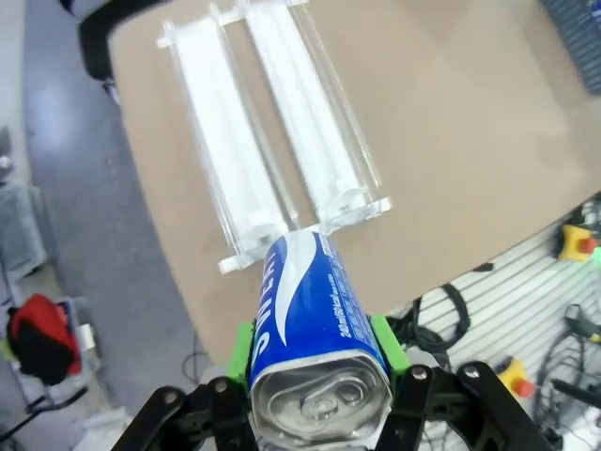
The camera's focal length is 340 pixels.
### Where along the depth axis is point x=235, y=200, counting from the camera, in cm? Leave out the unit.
45.2

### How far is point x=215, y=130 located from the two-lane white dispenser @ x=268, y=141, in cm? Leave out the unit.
7.7

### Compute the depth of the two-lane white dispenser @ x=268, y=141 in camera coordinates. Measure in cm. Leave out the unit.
45.8

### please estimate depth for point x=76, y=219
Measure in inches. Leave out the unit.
51.5

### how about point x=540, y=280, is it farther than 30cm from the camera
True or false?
True.

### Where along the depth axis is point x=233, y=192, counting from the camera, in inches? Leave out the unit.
17.8

